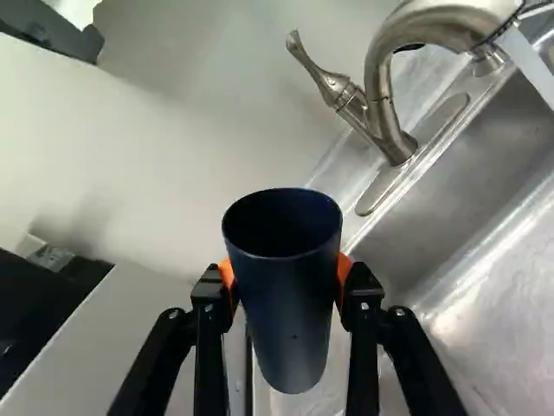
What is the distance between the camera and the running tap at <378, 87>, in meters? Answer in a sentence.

The distance between the lens and the running tap at <378, 87> is 0.25 m.

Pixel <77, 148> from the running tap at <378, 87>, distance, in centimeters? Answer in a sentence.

Pixel <77, 148> and the running tap at <378, 87> are 53 cm apart.

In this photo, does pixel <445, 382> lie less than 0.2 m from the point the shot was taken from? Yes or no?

Yes.

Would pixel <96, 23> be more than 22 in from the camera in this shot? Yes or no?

No.

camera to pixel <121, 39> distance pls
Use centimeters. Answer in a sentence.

Along the camera's viewing axis, pixel <121, 39> is 33 cm out.

